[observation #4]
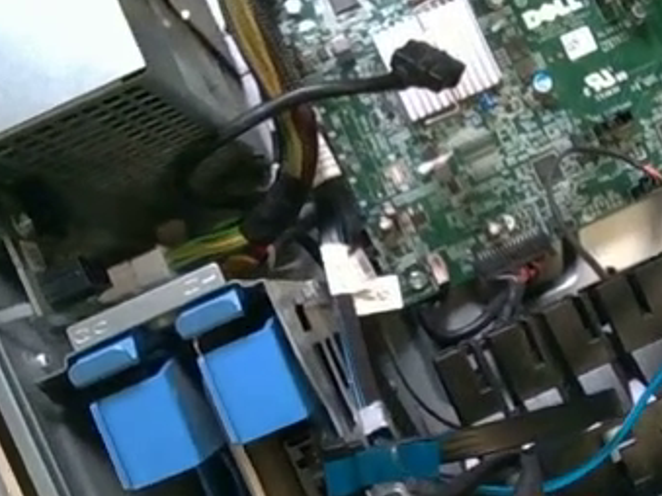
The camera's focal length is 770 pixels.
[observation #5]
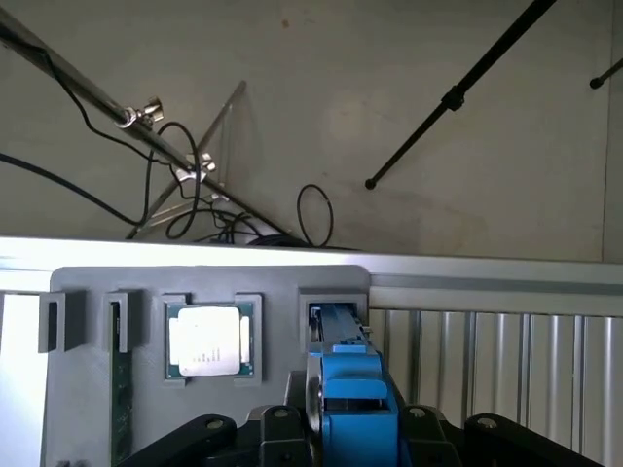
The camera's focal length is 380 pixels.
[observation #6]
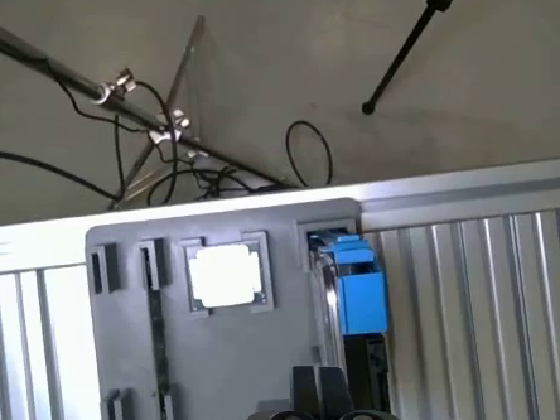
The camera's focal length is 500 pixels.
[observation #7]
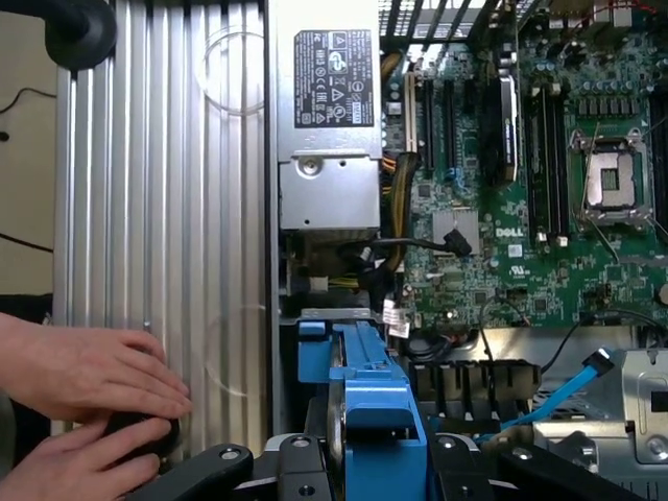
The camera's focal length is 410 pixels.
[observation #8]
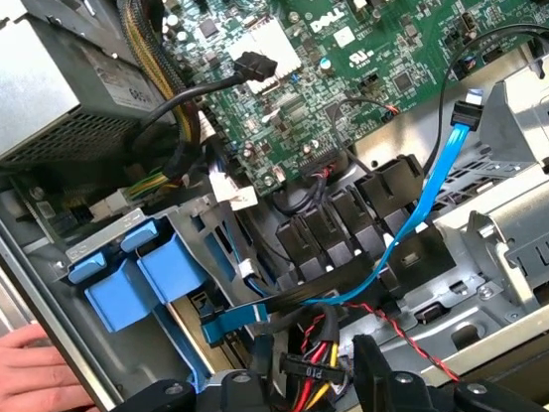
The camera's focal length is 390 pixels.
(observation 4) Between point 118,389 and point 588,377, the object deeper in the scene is point 588,377.
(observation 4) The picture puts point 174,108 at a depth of 24 centimetres.
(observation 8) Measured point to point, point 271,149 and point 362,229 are 11 centimetres apart.
